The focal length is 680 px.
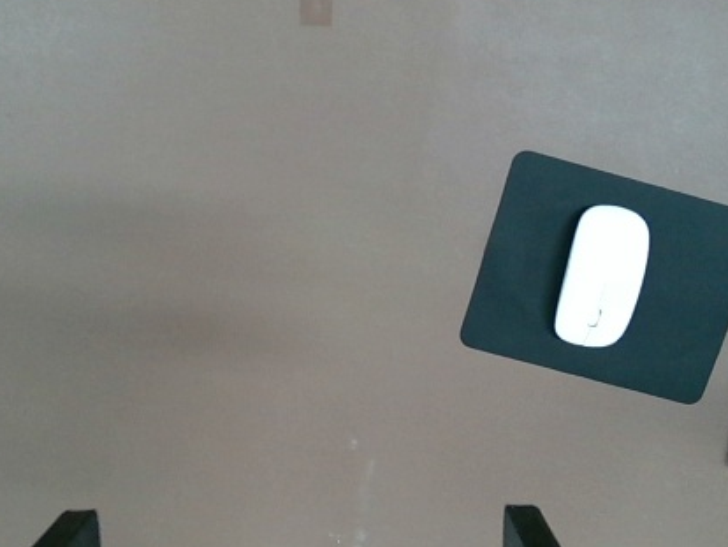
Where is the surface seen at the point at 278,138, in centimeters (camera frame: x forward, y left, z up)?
(52.2, 6.6, 10.4)

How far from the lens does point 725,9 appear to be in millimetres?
503

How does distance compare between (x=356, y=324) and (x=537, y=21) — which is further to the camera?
(x=356, y=324)

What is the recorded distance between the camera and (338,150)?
1.720ft

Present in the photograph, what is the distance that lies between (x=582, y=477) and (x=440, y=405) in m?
0.138

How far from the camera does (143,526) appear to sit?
59.1 centimetres

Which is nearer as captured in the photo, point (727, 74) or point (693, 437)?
point (727, 74)

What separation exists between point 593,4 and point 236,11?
10.42 inches

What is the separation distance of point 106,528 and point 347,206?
1.157 ft

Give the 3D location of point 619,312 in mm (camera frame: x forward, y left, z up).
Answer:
(529, -197, -30)

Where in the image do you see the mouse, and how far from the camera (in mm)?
(602, 275), 523 mm

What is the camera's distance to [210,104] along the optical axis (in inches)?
20.34

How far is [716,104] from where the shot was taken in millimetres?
517

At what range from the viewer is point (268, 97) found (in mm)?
516

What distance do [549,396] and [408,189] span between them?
20.8cm

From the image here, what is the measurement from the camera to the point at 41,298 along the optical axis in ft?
1.800

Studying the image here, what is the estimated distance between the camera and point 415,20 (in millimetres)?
504
